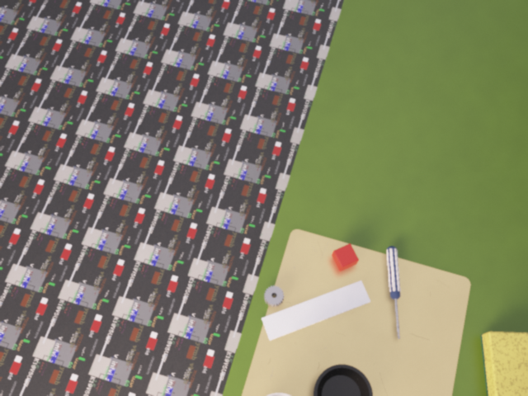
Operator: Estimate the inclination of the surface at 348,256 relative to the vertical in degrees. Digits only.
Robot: 90
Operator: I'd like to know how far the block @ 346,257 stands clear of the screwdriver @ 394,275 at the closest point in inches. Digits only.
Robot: 2
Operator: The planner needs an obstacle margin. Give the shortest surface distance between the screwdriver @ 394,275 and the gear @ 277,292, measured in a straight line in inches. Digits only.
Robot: 6
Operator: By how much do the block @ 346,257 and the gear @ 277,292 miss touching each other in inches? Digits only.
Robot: 4
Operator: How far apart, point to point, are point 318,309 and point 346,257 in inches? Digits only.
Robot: 3
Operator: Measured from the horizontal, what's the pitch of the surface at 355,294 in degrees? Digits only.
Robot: 0
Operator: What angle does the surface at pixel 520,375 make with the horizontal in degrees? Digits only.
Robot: 0
